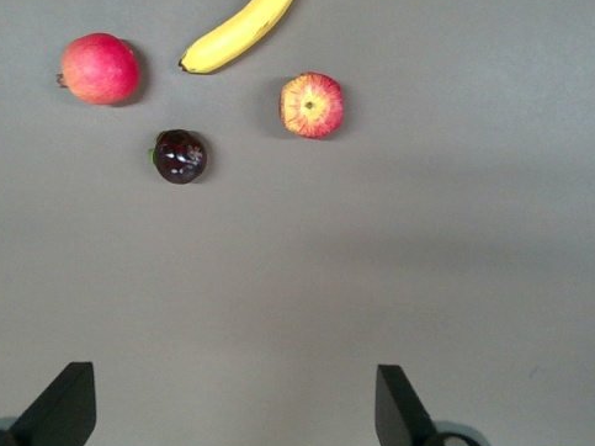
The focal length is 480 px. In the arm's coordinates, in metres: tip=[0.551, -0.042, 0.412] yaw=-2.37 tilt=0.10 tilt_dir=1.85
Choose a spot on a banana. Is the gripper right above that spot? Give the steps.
Banana: at (229, 40)
Where the gripper would land: (272, 200)
Offset right in the picture ≈ -0.041 m
Offset up in the picture ≈ 0.180 m
Picture right, in the arm's axes = (cos(yaw), sin(yaw)) = (cos(-2.37), sin(-2.37)) = (-0.717, -0.697)
Picture up, in the arm's axes = (-sin(yaw), cos(yaw)) = (0.697, -0.717)
Move = offset right · picture right + offset up · picture up = -0.041 · (-0.717, -0.697) + 0.180 · (0.697, -0.717) = (0.155, -0.100) m
New position = tip + move = (0.551, -0.042) + (0.155, -0.100) = (0.706, -0.142) m
Length of the move = √(0.155² + (-0.100)²) = 0.184 m
Lined up (within 0.02 m)? 0.184 ≥ 0.02, so no
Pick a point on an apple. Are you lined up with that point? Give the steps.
Apple: at (312, 97)
Where the gripper would land: (272, 200)
Offset right in the picture ≈ 0.045 m
Offset up in the picture ≈ 0.117 m
Picture right, in the arm's axes = (cos(yaw), sin(yaw)) = (cos(-2.37), sin(-2.37)) = (-0.717, -0.697)
Picture up, in the arm's axes = (-sin(yaw), cos(yaw)) = (0.697, -0.717)
Move = offset right · picture right + offset up · picture up = 0.045 · (-0.717, -0.697) + 0.117 · (0.697, -0.717) = (0.049, -0.115) m
New position = tip + move = (0.551, -0.042) + (0.049, -0.115) = (0.600, -0.157) m
Length of the move = √(0.049² + (-0.115)²) = 0.125 m
Lined up (within 0.02 m)? 0.125 ≥ 0.02, so no
